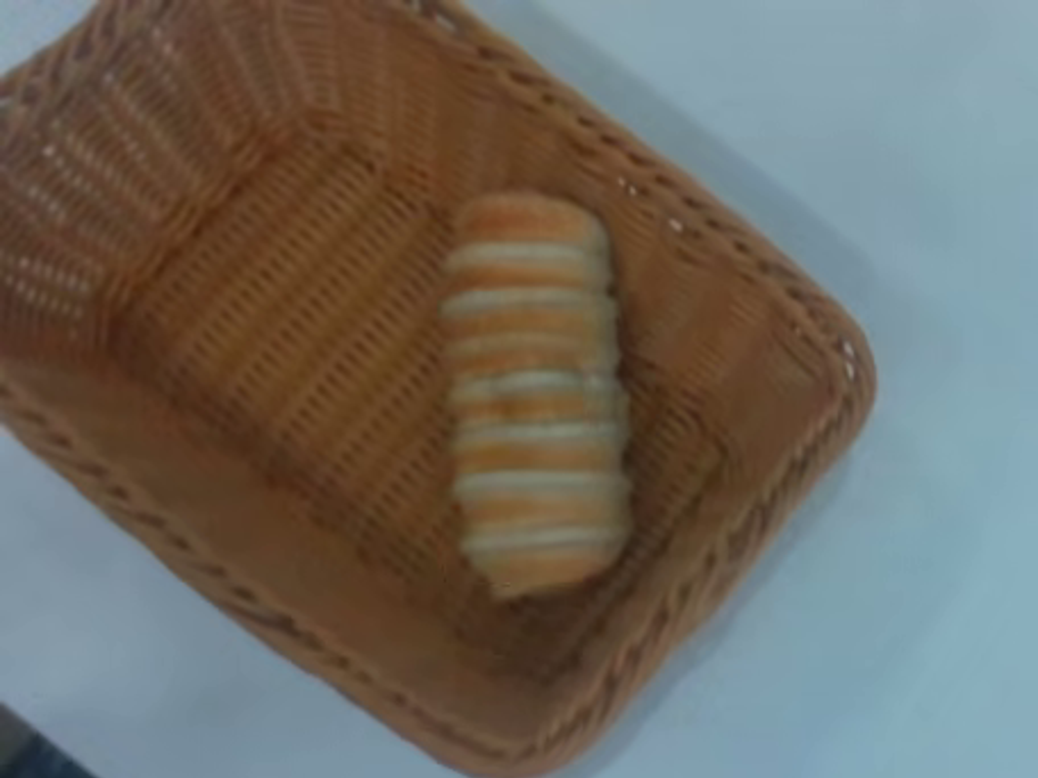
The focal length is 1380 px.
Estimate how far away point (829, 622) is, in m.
0.53
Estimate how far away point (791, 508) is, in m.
0.45
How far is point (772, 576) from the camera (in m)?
0.54
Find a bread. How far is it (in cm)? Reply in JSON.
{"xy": [529, 312], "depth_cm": 48.1}
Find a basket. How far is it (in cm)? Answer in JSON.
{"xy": [235, 176], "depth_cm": 54.6}
